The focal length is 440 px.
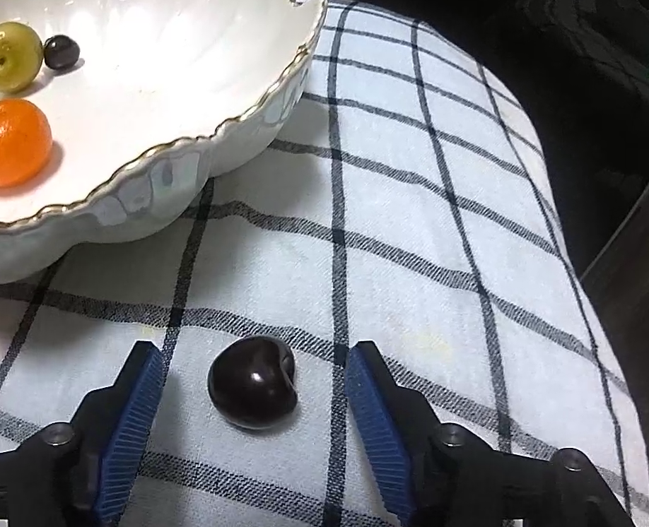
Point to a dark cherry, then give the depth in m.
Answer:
(253,383), 0.117 m

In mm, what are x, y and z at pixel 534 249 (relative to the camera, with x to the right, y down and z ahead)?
(97, -5, 183)

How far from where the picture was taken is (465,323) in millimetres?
155

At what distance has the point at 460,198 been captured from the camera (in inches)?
7.83

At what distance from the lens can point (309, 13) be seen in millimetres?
174

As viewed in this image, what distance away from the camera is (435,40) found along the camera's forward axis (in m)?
0.315

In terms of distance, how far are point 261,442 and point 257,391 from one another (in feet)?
0.067

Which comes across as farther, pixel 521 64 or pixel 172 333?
pixel 521 64

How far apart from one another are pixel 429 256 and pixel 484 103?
0.488ft

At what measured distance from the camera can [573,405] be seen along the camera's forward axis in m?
0.136

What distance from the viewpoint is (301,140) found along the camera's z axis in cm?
21.7

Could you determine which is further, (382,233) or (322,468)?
(382,233)

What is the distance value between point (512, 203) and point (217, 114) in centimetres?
15.7

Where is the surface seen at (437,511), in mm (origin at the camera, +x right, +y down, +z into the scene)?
(22, 44, 68)

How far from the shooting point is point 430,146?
0.731 ft

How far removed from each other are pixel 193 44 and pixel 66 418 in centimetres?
23.3

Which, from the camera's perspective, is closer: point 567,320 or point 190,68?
point 567,320

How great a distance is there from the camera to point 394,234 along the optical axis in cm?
18.1
